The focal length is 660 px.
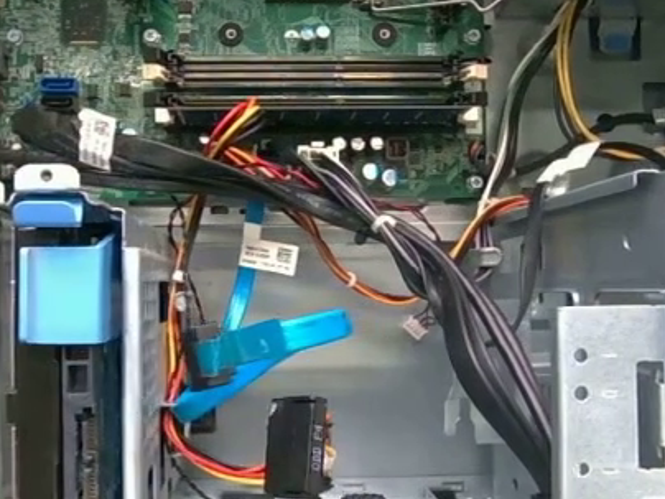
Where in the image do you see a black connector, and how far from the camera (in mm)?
(297,447), 192 mm

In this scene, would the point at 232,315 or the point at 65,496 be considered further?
the point at 232,315

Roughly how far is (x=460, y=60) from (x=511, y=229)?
86mm

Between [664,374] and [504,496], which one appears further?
[504,496]

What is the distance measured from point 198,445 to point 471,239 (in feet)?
0.547

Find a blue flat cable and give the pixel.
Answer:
(259, 349)

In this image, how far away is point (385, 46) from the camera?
1.073ft

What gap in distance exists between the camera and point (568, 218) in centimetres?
24.2

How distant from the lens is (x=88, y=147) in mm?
238

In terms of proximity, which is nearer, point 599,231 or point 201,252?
point 599,231

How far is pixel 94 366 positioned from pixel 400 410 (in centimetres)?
19.6

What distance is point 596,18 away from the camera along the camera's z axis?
34.8 cm

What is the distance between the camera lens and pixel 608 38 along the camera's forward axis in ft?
1.146

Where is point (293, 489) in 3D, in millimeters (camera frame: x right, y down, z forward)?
(-11, 70, 187)

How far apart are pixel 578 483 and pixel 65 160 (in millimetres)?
206

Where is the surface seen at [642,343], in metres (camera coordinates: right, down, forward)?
(0.082, 0.025, 0.180)

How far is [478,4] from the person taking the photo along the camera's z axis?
31.4cm

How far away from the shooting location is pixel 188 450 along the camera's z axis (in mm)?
229

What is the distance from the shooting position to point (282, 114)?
296 mm
